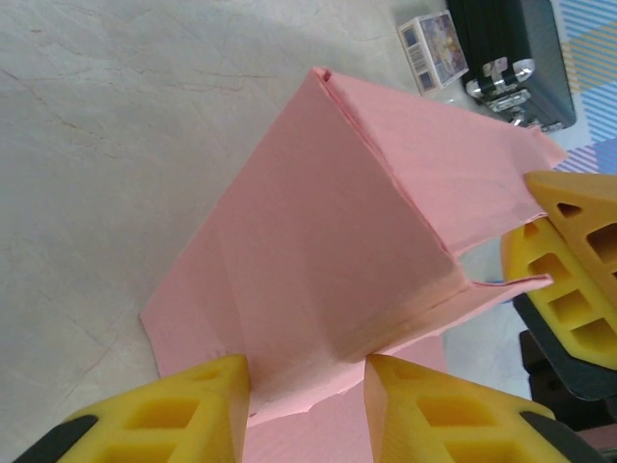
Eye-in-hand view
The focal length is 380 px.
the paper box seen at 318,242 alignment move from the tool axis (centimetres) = right by 0.2, up by 3.9
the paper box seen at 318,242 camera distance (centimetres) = 7.2
